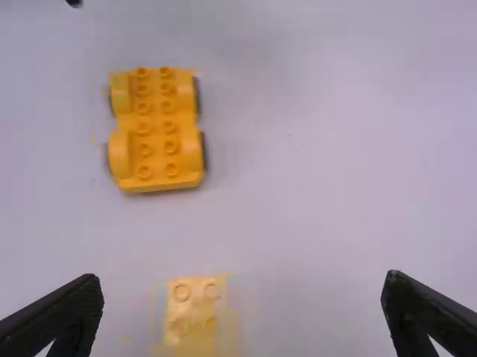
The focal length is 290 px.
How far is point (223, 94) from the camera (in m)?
0.237
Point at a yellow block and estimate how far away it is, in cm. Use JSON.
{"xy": [154, 144], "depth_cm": 18.7}
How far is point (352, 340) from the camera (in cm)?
17.0
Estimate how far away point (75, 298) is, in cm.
8.1
